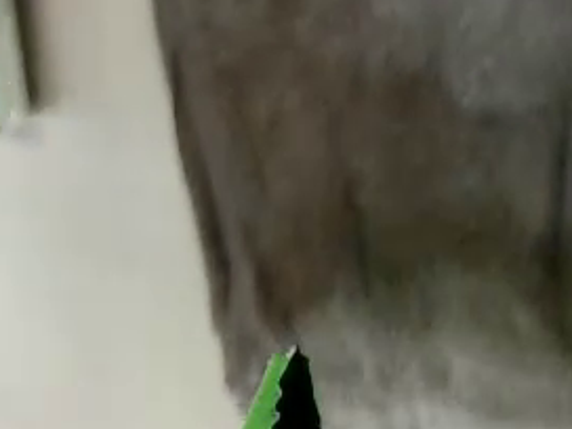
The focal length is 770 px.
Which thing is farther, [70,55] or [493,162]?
[70,55]

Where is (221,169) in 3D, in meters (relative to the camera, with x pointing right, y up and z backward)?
(-0.019, 0.013, -0.225)

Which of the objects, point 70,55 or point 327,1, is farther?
point 70,55

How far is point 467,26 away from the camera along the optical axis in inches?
6.68

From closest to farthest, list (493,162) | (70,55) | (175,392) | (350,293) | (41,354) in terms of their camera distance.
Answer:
(493,162) → (350,293) → (70,55) → (175,392) → (41,354)

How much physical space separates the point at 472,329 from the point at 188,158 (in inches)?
3.86

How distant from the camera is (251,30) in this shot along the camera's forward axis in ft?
0.67

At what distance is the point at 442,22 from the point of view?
173mm

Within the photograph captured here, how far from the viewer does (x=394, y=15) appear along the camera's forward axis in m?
0.18

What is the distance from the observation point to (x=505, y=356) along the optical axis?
191 millimetres

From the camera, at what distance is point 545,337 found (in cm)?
18.2

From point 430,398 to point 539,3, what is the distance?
4.42 inches

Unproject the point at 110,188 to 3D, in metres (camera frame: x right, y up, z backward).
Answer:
(-0.065, 0.009, -0.278)

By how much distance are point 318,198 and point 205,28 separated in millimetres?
58

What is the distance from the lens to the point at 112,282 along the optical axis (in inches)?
11.70

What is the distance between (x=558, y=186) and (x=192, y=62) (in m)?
0.11

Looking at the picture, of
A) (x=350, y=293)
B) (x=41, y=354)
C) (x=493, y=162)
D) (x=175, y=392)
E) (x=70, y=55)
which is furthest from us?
(x=41, y=354)

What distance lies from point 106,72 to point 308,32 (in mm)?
93

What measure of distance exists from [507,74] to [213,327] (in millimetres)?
131

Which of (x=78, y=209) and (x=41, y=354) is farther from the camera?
(x=41, y=354)

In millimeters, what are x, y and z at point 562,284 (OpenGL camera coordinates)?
(66, -18, -176)

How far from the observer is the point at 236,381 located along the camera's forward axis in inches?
9.84

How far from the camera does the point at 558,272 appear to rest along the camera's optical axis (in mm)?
176
